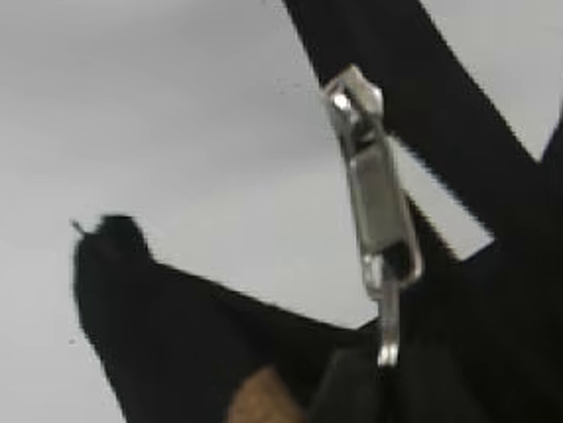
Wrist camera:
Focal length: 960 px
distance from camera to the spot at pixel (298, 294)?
34.3 cm
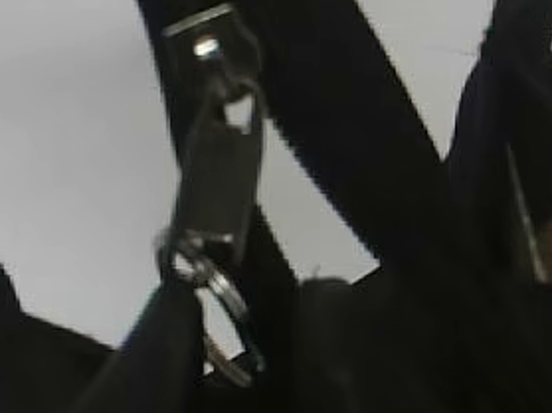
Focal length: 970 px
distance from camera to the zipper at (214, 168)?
11.1 cm
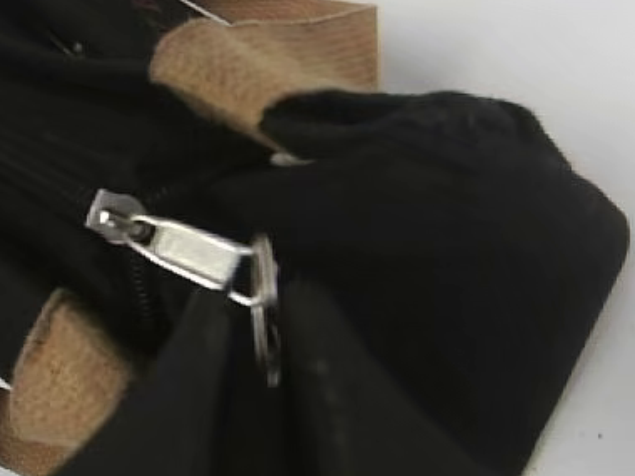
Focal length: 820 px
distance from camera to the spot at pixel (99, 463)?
7.6 cm
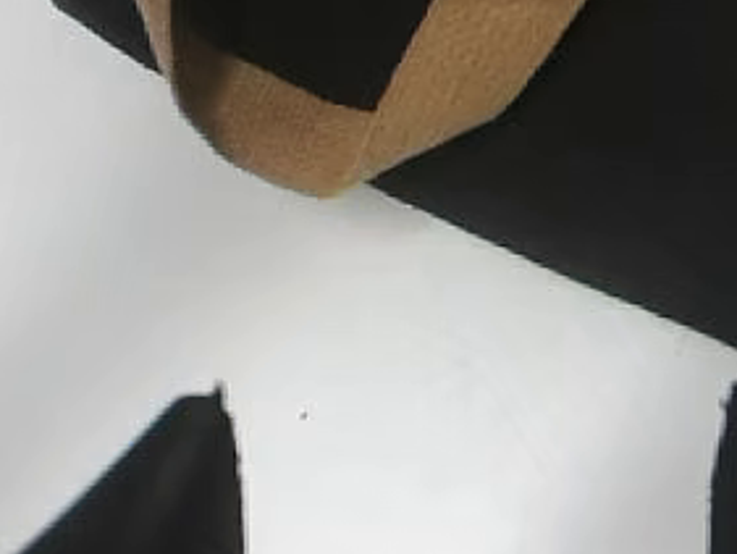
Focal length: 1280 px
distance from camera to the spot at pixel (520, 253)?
34.5 cm
